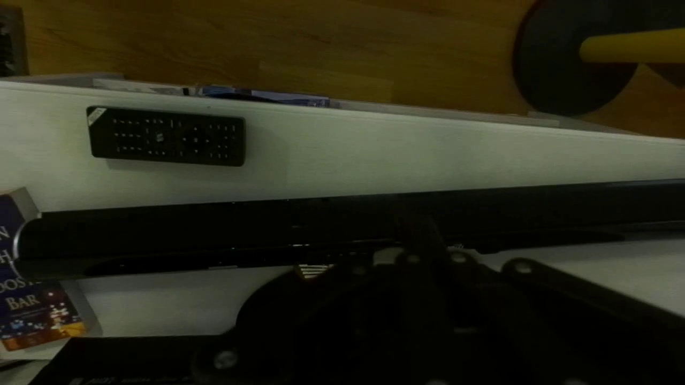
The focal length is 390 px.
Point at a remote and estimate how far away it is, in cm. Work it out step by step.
Position in the image: (166, 137)
Endpoints: (89, 131), (245, 141)
Span in the image = √((245 - 89)² + (141 - 131)²) = 156 px
Actual span ≈ 16.5 cm
Depth = focal length · actual span / span in the image = 390 · 16.5 / 156 = 41.2 cm
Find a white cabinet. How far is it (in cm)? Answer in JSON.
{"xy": [428, 149], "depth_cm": 47.3}
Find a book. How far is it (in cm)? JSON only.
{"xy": [32, 315], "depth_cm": 48.3}
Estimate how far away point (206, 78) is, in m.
1.041
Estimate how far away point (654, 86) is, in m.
1.158
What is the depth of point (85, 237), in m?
0.418
